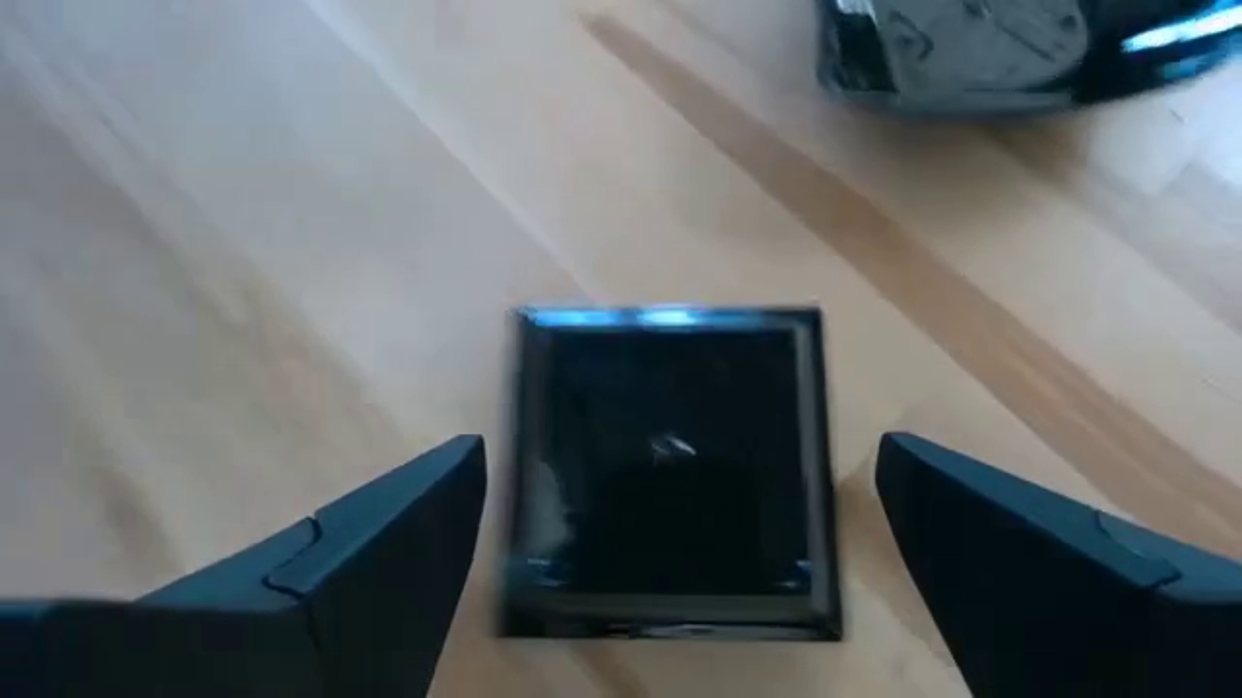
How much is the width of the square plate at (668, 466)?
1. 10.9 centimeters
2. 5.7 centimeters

2. 5.7 centimeters

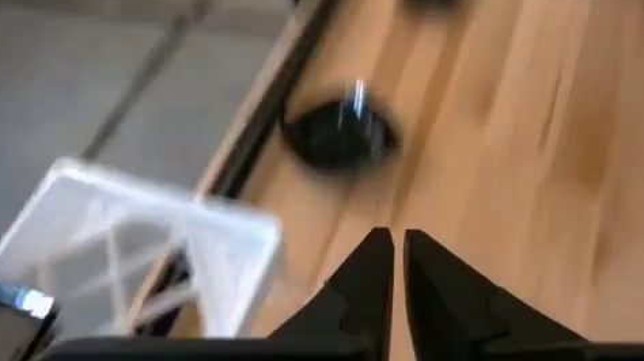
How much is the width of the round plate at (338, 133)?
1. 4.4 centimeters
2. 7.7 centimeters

2. 7.7 centimeters

